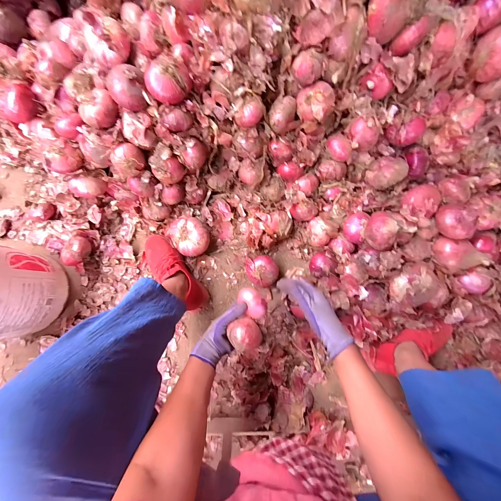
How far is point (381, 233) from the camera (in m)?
0.504
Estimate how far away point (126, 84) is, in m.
0.449
